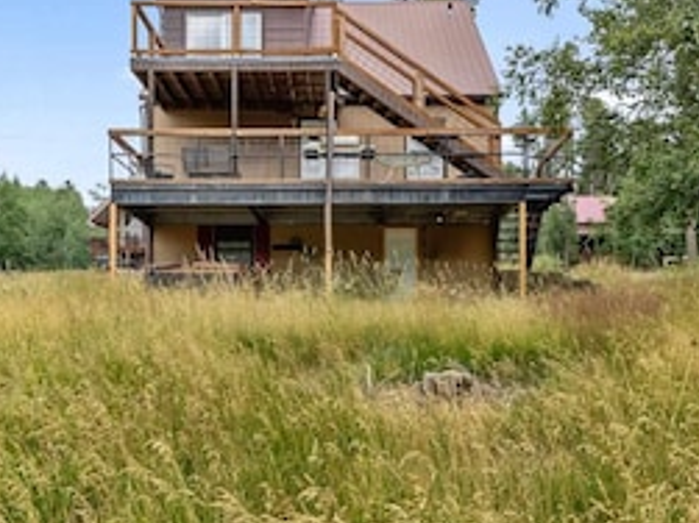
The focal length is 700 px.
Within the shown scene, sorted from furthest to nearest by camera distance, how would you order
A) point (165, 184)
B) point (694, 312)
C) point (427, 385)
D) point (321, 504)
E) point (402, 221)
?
point (402, 221)
point (165, 184)
point (694, 312)
point (427, 385)
point (321, 504)

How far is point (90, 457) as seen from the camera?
3030 millimetres

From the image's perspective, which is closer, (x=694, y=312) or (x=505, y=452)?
(x=505, y=452)

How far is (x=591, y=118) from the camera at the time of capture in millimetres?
12285

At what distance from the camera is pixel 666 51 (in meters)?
11.0

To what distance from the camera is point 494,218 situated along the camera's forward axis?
18.9 m

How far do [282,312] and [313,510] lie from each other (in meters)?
5.07

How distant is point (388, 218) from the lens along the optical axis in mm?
19021

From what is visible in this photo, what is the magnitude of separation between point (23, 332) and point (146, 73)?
11.3 meters

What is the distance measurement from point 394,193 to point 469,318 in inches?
307

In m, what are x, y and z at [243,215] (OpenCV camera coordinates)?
(-2.83, -1.07, 18.88)

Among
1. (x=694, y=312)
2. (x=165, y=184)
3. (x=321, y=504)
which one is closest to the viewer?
(x=321, y=504)

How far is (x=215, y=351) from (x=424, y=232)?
48.1 feet

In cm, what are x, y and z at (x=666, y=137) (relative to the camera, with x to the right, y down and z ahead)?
(476, -176, 1093)

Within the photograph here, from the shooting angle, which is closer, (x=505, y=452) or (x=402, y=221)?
(x=505, y=452)

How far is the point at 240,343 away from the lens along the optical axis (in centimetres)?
666

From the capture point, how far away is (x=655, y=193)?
34.5ft

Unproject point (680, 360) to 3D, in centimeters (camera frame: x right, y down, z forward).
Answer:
(244, 76, 512)

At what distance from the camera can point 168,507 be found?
272 centimetres

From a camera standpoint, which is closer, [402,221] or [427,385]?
[427,385]

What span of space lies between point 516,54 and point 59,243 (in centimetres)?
5365

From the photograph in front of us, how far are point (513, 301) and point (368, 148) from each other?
7737mm

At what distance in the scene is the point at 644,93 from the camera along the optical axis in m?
11.4
